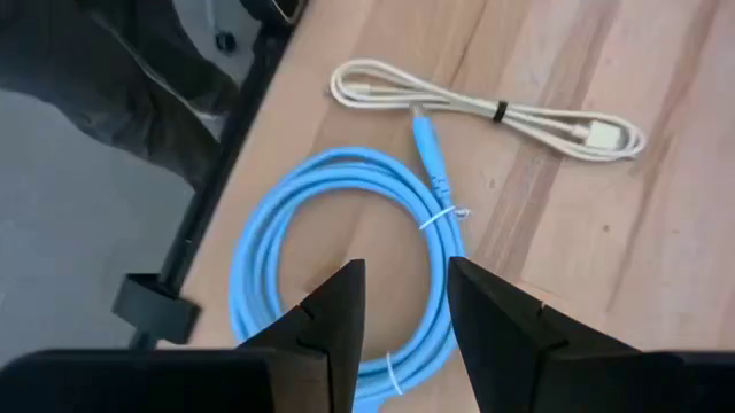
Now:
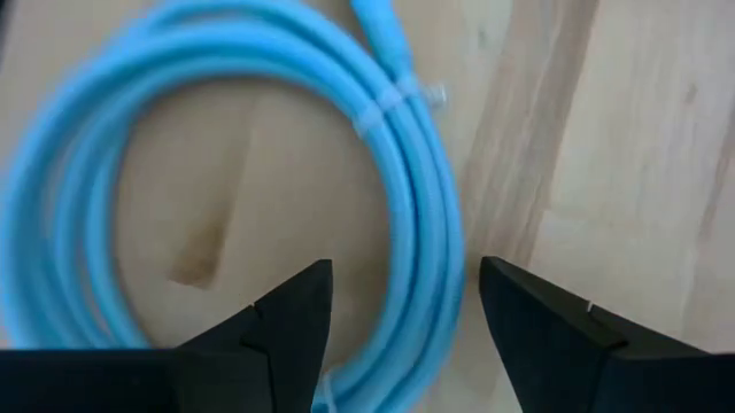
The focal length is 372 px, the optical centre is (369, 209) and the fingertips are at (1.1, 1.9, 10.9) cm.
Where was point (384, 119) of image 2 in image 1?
[433, 222]
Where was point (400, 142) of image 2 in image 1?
[440, 235]
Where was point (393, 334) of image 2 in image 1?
[423, 338]
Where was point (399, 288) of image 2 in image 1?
[430, 311]
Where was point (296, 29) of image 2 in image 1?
[392, 172]
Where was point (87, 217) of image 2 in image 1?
[272, 251]
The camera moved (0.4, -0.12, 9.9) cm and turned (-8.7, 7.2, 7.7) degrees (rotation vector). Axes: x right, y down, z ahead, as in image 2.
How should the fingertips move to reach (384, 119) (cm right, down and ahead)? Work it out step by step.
Match in image 1: (433, 222)
Lens distortion: small
With the camera's turn undone = (433, 222) rotated by (8.7, -7.2, -7.7) degrees = (383, 160)
Disparity in y = 160 - 119 = 41 px
Pixels from centre = 160 - 209 = -49 px
Depth = (focal length * move down - pixels from centre * move ahead) / disparity = (372 * (-0.12) - (-49) * 9.9) / 41 = (-44.64 - (-485.1)) / 41 = 440.46 / 41 = 10.7 cm
Right of the camera = (x - centre x) * depth / focal length = (384 - 369) * 10.7 / 372 = 0.4 cm
Down from the camera = (y - centre y) * depth / focal length = (119 - 209) * 10.7 / 372 = -2.6 cm
Offset = (right, down, depth) - fingertips = (0.4, -2.6, 10.7) - (1.1, 1.9, 10.9) = (-0.7, -4.5, -0.2) cm
Between the fingers? no
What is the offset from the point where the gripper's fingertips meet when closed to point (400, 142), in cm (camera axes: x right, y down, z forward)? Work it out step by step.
Match in image 1: (440, 235)
Lens distortion: small
With the camera's turn undone = (440, 235) rotated by (8.7, -7.2, -7.7) degrees = (392, 172)
Disparity in y = 172 - 142 = 30 px
Pixels from centre = 172 - 209 = -37 px
Depth = (focal length * move down - pixels from centre * move ahead) / disparity = (372 * (-0.12) - (-37) * 9.9) / 30 = (-44.64 - (-366.3)) / 30 = 321.66 / 30 = 10.7 cm
Right of the camera = (x - centre x) * depth / focal length = (400 - 369) * 10.7 / 372 = 0.9 cm
Down from the camera = (y - centre y) * depth / focal length = (142 - 209) * 10.7 / 372 = -1.9 cm
Offset = (right, down, depth) - fingertips = (0.9, -1.9, 10.7) - (1.1, 1.9, 10.9) = (-0.2, -3.8, -0.2) cm
Between the fingers? no
